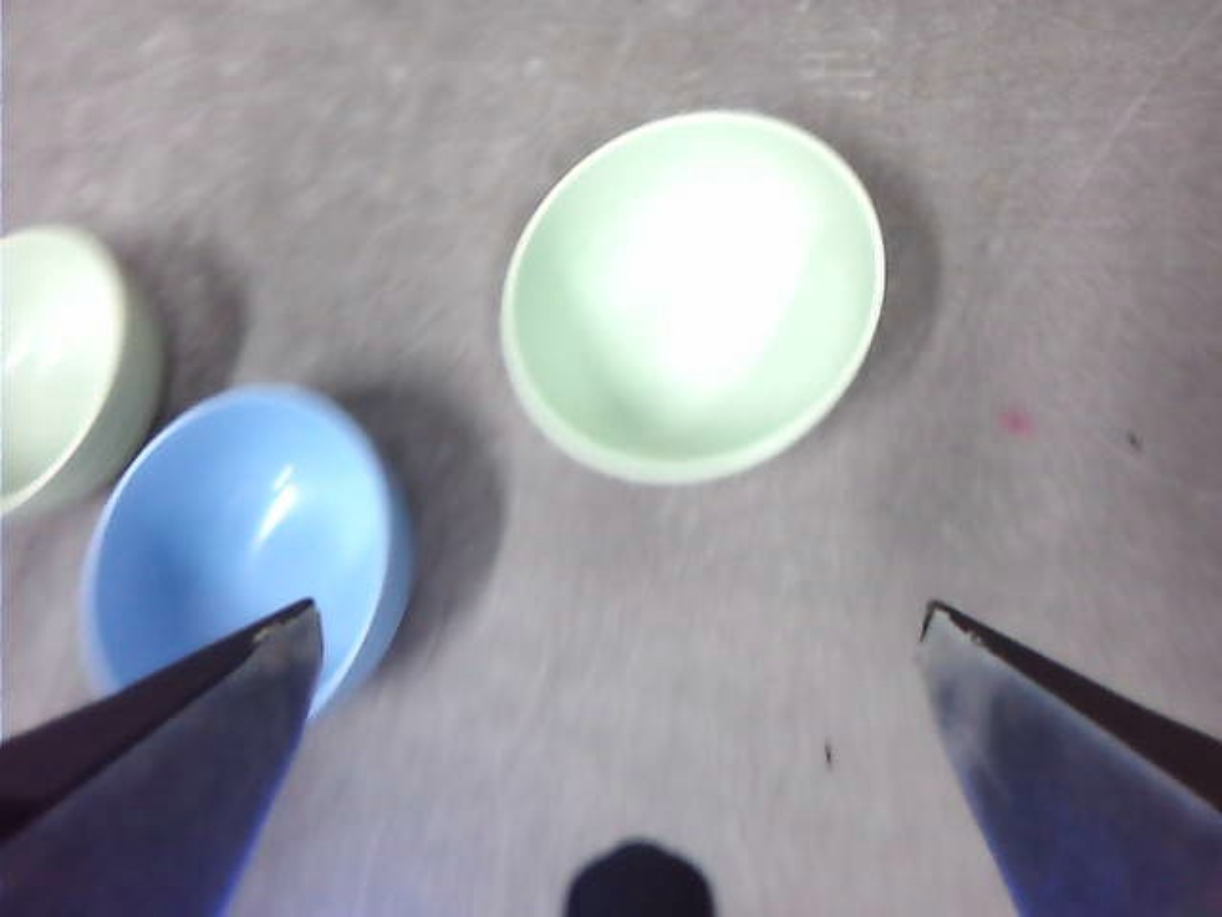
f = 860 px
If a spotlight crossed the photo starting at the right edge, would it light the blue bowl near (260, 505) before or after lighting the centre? After.
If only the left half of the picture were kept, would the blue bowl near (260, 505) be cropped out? No.
